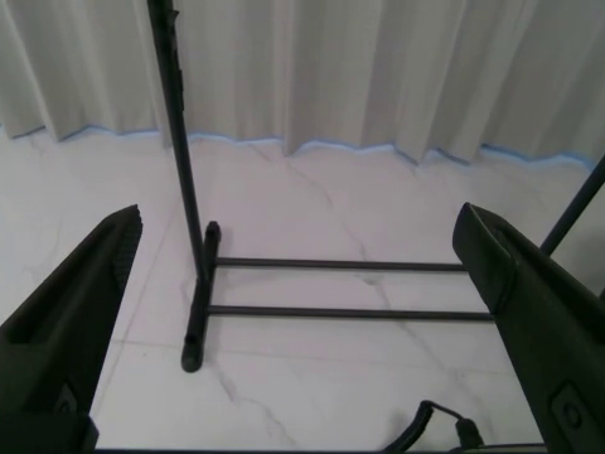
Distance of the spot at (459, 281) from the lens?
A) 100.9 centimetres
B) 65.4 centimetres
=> A
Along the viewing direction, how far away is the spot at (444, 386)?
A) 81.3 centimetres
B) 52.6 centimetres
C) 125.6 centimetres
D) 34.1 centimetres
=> A
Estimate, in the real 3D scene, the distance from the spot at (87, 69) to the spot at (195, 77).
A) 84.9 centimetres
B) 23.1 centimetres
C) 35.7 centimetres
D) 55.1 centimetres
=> C
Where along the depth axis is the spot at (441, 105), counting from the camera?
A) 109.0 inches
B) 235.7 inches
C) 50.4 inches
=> C
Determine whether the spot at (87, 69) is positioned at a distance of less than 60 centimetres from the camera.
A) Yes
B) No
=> B
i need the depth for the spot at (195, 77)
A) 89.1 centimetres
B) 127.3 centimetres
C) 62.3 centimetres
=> B
